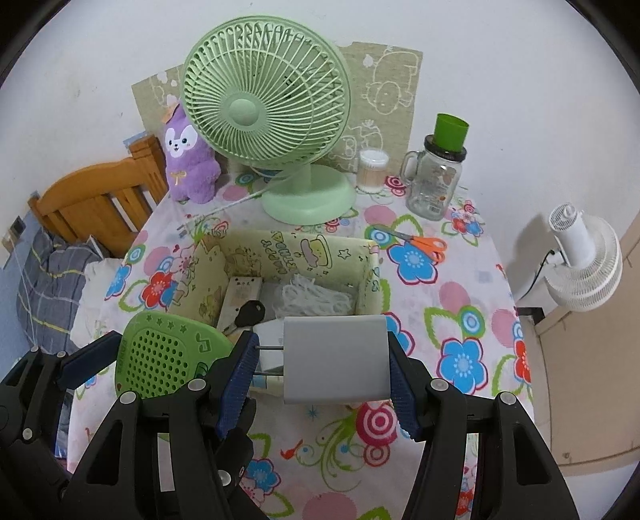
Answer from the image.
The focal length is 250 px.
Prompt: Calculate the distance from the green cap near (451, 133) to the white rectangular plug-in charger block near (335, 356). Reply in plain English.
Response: I get 13.9 inches.

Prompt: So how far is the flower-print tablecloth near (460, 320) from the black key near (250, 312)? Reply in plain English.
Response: Straight line: 10.9 inches.

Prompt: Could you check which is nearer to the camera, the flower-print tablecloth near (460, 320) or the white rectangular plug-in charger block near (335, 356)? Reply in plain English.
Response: The white rectangular plug-in charger block is nearer.

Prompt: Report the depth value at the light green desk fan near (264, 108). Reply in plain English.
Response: It's 8.2 inches away.

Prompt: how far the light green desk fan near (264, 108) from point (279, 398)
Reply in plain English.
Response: About 12.4 inches.

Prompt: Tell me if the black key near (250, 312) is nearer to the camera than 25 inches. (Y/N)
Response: Y

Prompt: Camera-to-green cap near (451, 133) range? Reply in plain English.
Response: Somewhere near 10.9 inches.

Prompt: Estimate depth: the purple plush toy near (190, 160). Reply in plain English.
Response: Close to 15.3 inches.

